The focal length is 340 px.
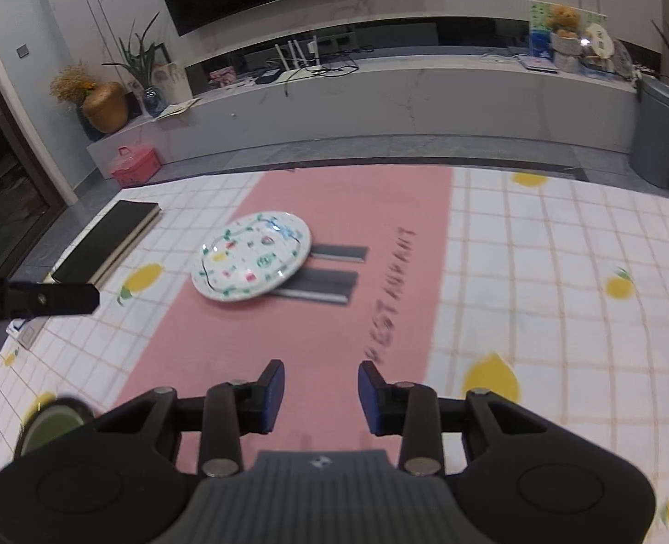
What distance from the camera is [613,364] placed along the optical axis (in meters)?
0.21

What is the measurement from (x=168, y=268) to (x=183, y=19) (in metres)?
1.58

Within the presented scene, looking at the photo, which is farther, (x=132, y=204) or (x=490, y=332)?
(x=132, y=204)

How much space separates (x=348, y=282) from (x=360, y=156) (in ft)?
3.58

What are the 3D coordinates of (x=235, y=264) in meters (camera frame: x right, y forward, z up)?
(-0.114, 0.385, 0.009)

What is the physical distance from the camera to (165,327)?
1.157ft

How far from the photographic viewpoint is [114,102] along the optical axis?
64.57 inches

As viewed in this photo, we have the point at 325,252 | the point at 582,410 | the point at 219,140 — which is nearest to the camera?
the point at 582,410

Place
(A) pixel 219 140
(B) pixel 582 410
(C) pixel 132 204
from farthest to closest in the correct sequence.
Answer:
(A) pixel 219 140 > (C) pixel 132 204 > (B) pixel 582 410

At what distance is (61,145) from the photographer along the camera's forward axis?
176.4 centimetres

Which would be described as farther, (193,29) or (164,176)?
(164,176)

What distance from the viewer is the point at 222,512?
0.04 meters

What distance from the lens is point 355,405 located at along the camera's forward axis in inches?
9.94

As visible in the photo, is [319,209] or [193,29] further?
[193,29]

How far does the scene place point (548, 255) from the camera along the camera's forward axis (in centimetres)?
30.4

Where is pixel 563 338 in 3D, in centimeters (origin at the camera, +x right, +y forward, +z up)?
(19.7, 24.4, -5.4)

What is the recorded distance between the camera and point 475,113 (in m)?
1.20

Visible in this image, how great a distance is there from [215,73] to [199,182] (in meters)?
1.44

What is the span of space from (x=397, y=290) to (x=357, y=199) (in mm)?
155

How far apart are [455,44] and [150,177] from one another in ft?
5.74

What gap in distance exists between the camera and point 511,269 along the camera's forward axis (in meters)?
0.30

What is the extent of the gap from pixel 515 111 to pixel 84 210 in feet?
8.02

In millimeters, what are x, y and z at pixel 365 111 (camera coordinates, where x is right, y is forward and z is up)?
(131, 1333, 671)
